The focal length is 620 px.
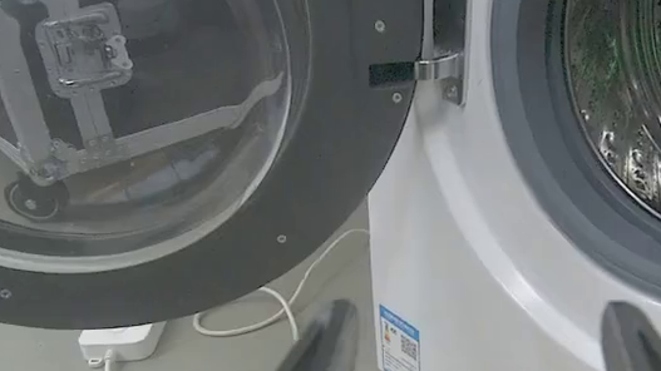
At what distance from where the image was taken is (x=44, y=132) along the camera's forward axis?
430 millimetres

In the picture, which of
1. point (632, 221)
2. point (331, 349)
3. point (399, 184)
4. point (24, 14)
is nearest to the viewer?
point (331, 349)

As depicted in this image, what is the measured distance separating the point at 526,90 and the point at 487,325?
22.2 cm

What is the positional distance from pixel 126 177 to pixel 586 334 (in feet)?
1.208

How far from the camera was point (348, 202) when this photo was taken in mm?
530

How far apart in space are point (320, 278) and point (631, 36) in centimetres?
58.4

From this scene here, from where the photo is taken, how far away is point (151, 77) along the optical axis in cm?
41.8

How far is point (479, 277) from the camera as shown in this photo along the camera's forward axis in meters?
0.545

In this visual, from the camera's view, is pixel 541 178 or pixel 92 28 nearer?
pixel 92 28

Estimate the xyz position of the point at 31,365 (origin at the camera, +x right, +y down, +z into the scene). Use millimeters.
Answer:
(-403, 248, 899)

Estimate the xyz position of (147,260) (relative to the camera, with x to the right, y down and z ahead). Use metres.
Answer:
(-0.118, 0.051, 0.433)

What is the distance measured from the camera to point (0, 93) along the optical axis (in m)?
0.420

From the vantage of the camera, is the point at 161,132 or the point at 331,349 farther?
the point at 161,132

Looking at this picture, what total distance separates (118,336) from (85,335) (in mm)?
51

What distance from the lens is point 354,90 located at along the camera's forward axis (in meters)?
0.490

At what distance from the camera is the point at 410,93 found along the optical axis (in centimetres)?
50.5

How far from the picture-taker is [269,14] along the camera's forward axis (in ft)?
1.274

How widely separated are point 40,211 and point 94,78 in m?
0.097

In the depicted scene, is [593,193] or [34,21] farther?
[593,193]

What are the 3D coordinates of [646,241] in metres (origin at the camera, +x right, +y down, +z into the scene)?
(0.245, 0.040, 0.443)

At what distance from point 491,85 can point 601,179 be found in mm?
127

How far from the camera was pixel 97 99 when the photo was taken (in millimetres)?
425

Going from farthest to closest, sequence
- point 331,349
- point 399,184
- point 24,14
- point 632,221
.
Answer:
point 399,184 → point 632,221 → point 24,14 → point 331,349
